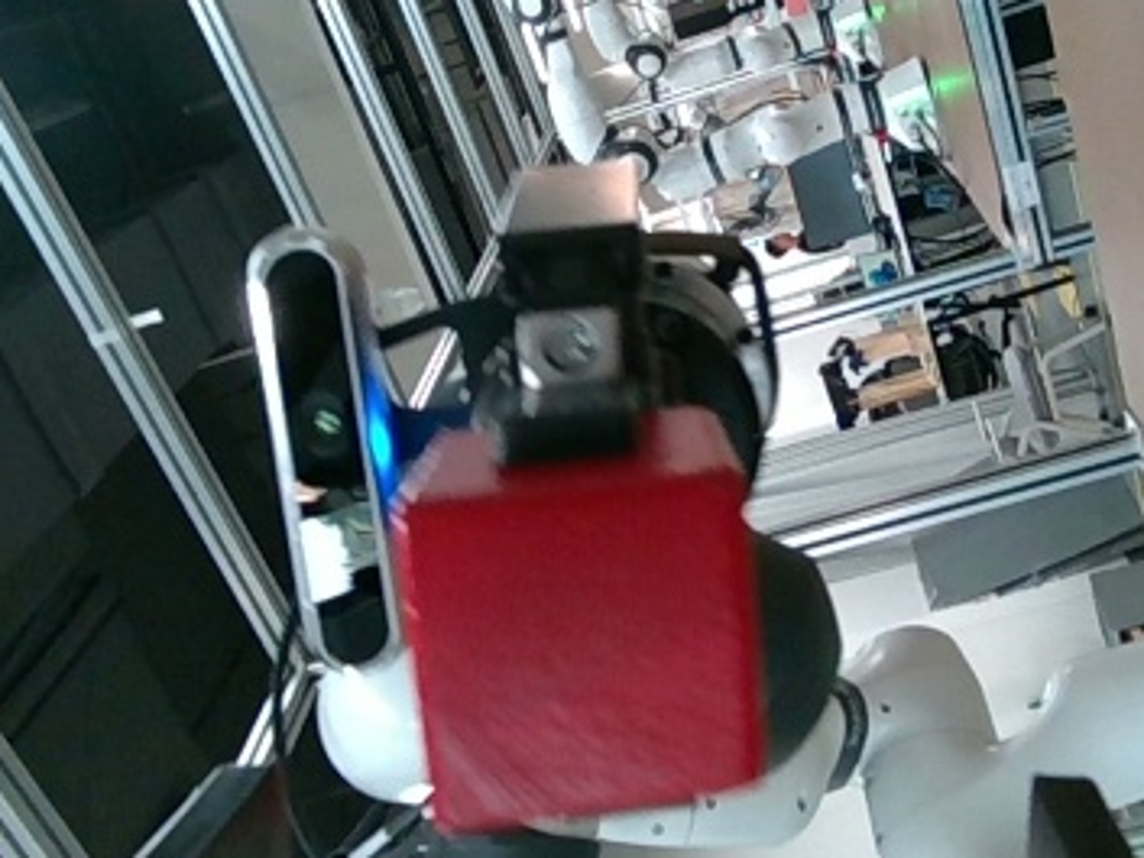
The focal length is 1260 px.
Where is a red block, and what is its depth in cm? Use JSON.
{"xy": [581, 594], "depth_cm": 23.4}
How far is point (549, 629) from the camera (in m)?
0.234
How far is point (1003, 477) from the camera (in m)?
1.657
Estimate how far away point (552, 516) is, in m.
0.232
